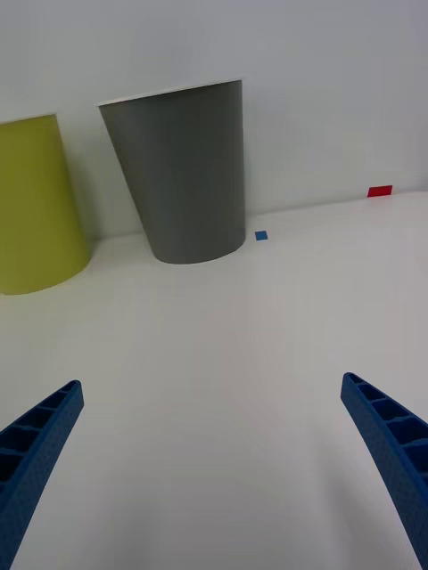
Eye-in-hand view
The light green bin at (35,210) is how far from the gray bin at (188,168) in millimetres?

219 millimetres

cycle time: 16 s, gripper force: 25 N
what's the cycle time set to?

16 s

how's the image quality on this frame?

A bit soft, but usable.

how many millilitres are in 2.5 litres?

There are 2500 millilitres in 2.5 litres.

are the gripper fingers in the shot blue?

Yes, both fingers are blue.

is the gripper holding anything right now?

No, it's empty.

